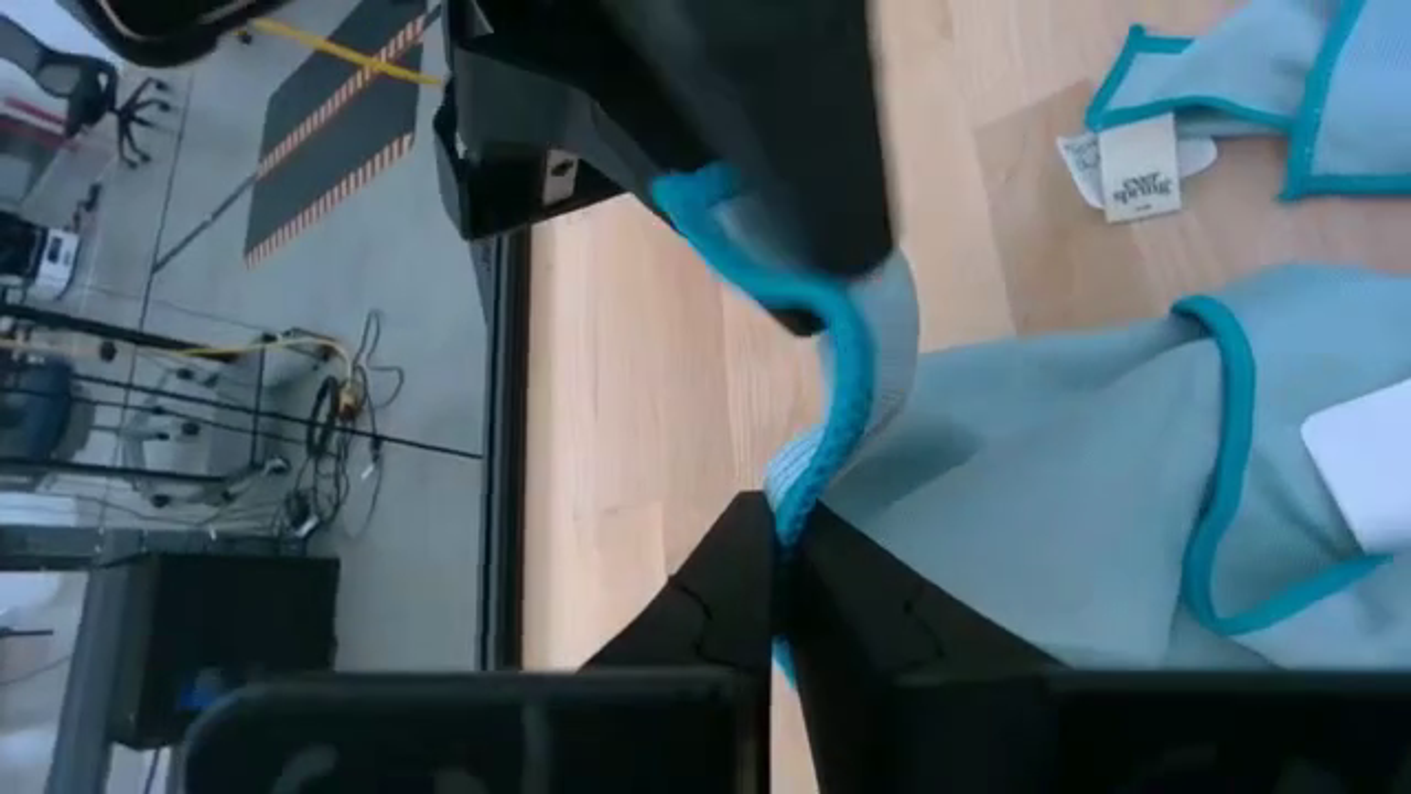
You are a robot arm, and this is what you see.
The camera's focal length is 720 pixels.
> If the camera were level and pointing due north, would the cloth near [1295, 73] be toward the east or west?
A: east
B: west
A
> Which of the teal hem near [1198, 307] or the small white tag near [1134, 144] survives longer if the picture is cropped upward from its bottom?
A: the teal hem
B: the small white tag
B
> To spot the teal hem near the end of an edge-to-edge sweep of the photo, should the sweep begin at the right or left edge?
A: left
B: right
A
